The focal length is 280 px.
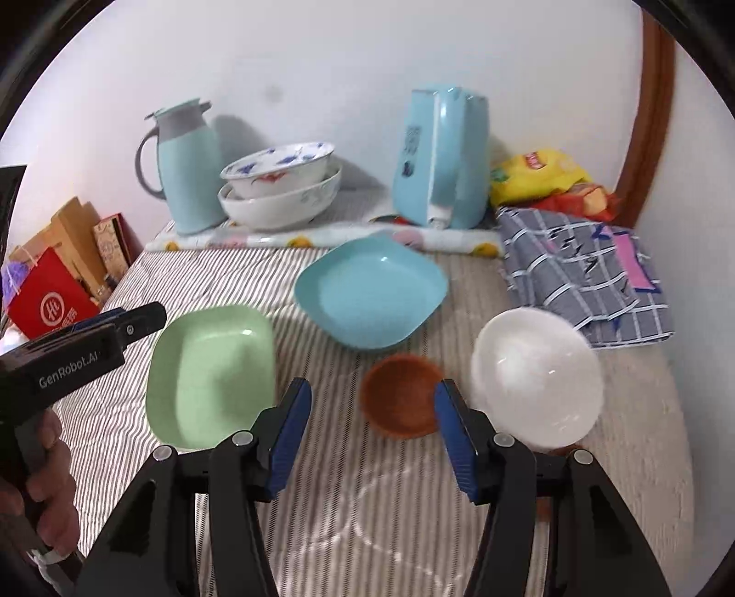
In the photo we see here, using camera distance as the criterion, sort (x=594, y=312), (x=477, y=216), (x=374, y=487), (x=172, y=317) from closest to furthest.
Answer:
(x=374, y=487), (x=594, y=312), (x=172, y=317), (x=477, y=216)

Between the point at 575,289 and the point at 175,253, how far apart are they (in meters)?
0.583

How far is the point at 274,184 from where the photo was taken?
32.7cm

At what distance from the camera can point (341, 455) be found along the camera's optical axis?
0.207 m

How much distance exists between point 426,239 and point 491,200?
14.6 centimetres

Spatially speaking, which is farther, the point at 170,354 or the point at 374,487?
the point at 170,354

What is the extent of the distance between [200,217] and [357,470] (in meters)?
0.464

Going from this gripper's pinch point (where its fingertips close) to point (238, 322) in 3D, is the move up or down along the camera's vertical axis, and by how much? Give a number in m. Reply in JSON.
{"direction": "up", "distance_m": 0.028}

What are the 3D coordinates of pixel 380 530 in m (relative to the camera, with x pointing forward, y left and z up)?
(0.166, -0.004, -0.163)

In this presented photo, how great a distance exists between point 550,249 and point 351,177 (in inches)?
14.57

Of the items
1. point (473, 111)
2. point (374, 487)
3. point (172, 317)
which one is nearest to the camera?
point (374, 487)

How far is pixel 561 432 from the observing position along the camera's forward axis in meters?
0.166

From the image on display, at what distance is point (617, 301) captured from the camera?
26.2cm

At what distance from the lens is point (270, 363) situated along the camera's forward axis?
0.227 meters

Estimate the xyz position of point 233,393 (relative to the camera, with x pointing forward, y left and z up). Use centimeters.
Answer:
(23.3, 13.1, -7.5)

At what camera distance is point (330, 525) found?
0.169 metres

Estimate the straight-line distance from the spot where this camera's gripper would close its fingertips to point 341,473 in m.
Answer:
0.116

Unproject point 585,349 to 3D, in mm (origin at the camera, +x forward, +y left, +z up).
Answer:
(195, -185, -31)

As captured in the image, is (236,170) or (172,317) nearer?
(172,317)

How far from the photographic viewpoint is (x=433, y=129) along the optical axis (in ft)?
0.940

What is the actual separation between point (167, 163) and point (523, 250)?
1.768 ft

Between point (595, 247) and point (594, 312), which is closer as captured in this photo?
point (594, 312)

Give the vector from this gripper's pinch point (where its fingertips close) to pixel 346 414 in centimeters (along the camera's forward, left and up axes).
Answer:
(10.1, 2.5, -5.1)

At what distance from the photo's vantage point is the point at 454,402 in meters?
0.094

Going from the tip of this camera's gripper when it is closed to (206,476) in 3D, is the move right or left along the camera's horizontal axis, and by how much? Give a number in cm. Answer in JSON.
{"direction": "left", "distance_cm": 4.8}

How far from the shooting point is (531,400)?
0.218 meters

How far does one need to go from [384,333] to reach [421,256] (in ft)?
0.329
